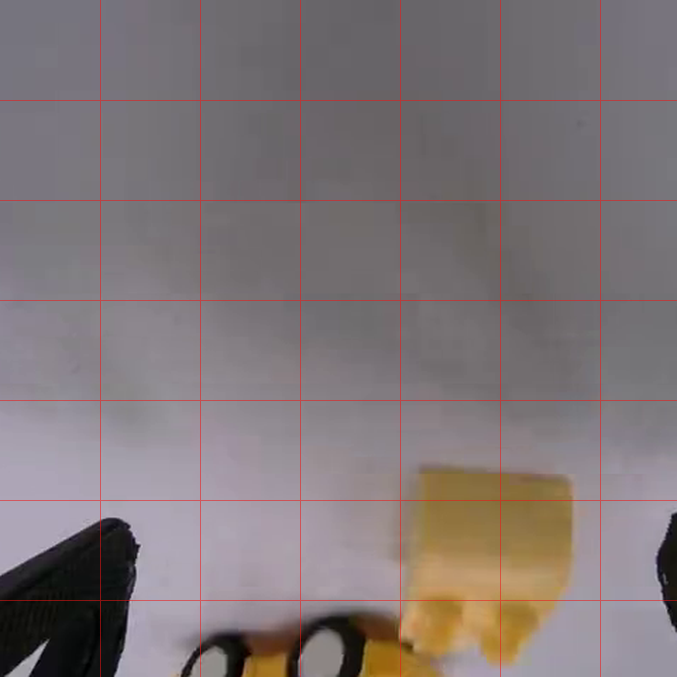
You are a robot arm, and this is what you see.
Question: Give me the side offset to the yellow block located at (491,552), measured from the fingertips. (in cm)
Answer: 1.8 to the right

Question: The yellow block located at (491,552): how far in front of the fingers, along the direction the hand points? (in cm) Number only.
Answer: 1.3

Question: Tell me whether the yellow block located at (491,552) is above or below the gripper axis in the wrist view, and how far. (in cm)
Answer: 1.4 down

